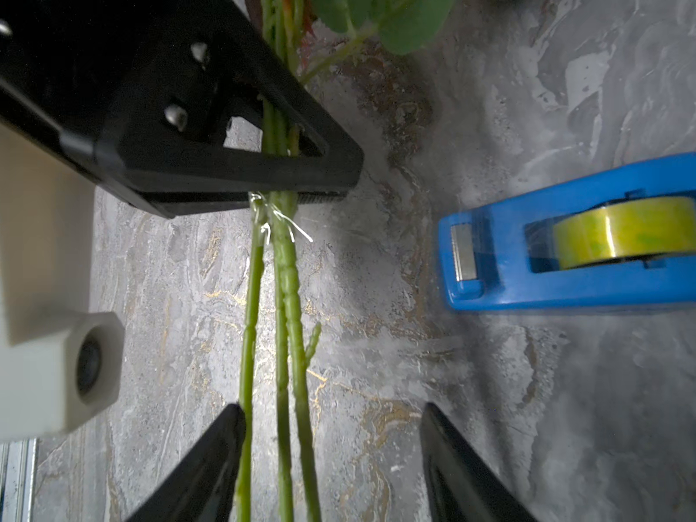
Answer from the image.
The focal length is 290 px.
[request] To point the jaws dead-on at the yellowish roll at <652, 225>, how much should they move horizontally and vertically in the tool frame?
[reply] You'd move 11.3 cm right and 5.1 cm up.
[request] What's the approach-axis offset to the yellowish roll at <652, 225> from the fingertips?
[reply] Approximately 3.5 cm.
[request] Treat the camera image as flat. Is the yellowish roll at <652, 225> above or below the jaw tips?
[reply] The yellowish roll at <652, 225> appears above the jaw tips in the camera image.
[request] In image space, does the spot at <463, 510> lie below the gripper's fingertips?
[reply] Yes.
